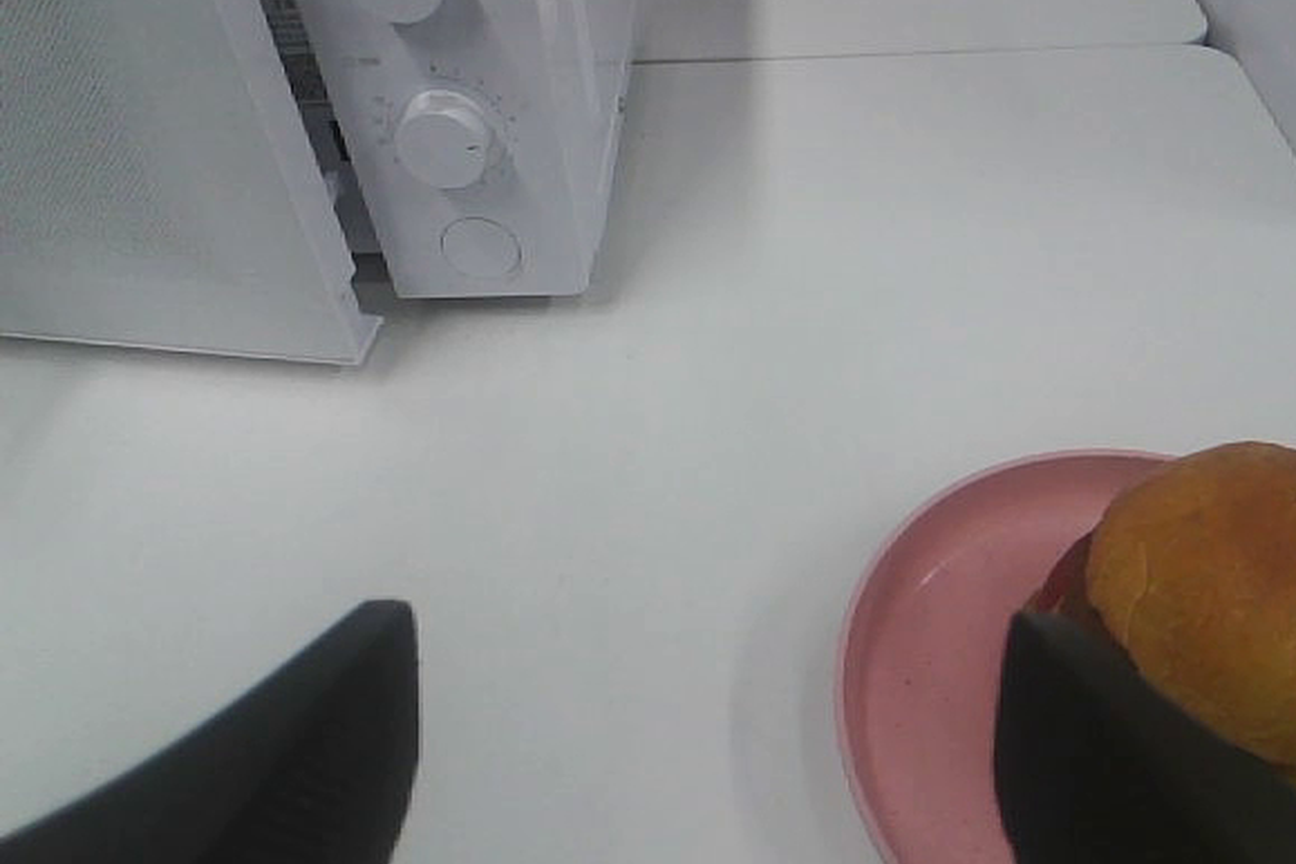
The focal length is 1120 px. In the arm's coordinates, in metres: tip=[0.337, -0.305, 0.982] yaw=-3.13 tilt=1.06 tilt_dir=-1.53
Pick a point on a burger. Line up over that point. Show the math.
Burger: pixel (1261, 574)
Going straight down, the gripper lands: below the image
Gap right in the image ≈ 0.137 m
Gap up in the image ≈ 0.096 m
Image right, in the arm's axes = (cos(yaw), sin(yaw)) = (cos(-3.13), sin(-3.13)) = (-1.000, -0.012)
Image up, in the arm's axes = (-sin(yaw), cos(yaw)) = (0.012, -1.000)
Move = gap right · image right + gap up · image up = 0.137 · (-1.000, -0.012) + 0.096 · (0.012, -1.000) = (-0.136, -0.098) m
New position = tip + move = (0.337, -0.305) + (-0.136, -0.098) = (0.201, -0.403) m
Distance to move = √((-0.136)² + (-0.098)²) = 0.168 m
Lined up before moving (within 0.02 m)? 0.168 ≥ 0.02, so no
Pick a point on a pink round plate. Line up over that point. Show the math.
Pink round plate: pixel (936, 596)
Going straight down, the gripper lands: below the image
Gap right in the image ≈ 0.072 m
Gap up in the image ≈ 0.143 m
Image right, in the arm's axes = (cos(yaw), sin(yaw)) = (cos(-3.13), sin(-3.13)) = (-1.000, -0.012)
Image up, in the arm's axes = (-sin(yaw), cos(yaw)) = (0.012, -1.000)
Move = gap right · image right + gap up · image up = 0.072 · (-1.000, -0.012) + 0.143 · (0.012, -1.000) = (-0.070, -0.144) m
New position = tip + move = (0.337, -0.305) + (-0.070, -0.144) = (0.267, -0.449) m
Distance to move = √((-0.070)² + (-0.144)²) = 0.160 m
Lined up before moving (within 0.02 m)? 0.160 ≥ 0.02, so no
